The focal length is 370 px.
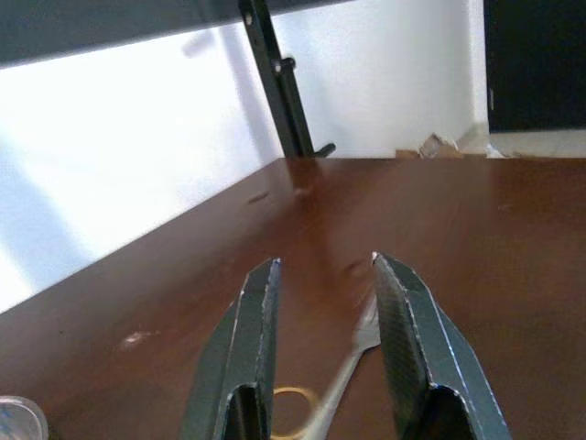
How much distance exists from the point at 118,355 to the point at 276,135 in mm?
735

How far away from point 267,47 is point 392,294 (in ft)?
2.743

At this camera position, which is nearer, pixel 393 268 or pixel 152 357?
pixel 393 268

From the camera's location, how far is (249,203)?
65.0 cm

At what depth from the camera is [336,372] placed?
0.265 metres

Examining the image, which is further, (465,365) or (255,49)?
(255,49)

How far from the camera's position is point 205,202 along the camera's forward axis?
0.710 m

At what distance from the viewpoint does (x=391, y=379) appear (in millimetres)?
85

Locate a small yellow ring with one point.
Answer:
(295, 401)

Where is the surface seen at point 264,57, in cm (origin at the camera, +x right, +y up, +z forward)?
(-6.8, 36.0, 83.4)

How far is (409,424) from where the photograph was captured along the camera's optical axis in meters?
0.073

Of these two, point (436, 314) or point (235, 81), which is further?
point (235, 81)

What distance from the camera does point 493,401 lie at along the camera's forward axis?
6.5cm

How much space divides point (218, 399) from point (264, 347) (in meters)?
0.013

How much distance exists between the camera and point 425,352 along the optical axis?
0.237 feet

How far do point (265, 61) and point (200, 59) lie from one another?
140 mm

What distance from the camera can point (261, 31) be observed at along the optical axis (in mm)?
809

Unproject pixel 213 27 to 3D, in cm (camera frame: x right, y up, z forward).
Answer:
(-17.6, 41.4, 80.9)
